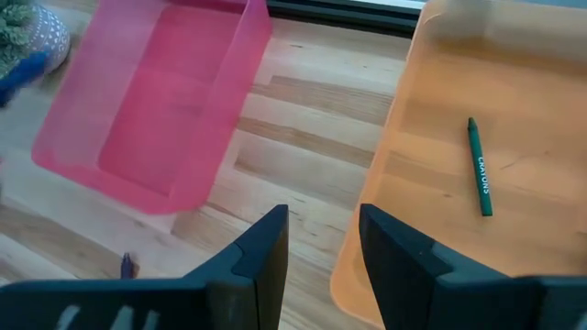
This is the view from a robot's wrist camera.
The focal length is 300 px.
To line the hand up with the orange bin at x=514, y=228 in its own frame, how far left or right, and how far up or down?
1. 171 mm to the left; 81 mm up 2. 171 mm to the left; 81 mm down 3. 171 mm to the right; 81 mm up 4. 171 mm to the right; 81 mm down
4
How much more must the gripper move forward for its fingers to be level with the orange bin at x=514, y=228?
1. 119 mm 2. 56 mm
1
